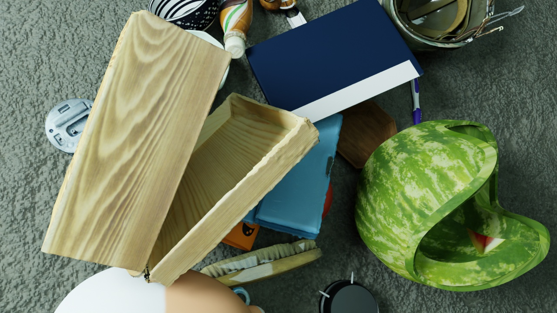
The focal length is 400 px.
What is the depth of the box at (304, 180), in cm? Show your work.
Edge pixels: (335, 114), (300, 238)
True size parallel to the image plane ≈ 19.5 cm
Size in the image = √((335 − 300)² + (238 − 114)²) = 129 px
Distance from the camera = focal length × true size / size in the image = 400 × 19.5 / 129 = 60.5 cm
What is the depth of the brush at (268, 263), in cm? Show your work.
Edge pixels: (206, 275), (315, 242)
True size parallel to the image plane ≈ 17.4 cm
Size in the image = √((315 − 206)² + (275 − 242)²) = 114 px
Distance from the camera = focal length × true size / size in the image = 400 × 17.4 / 114 = 61.1 cm
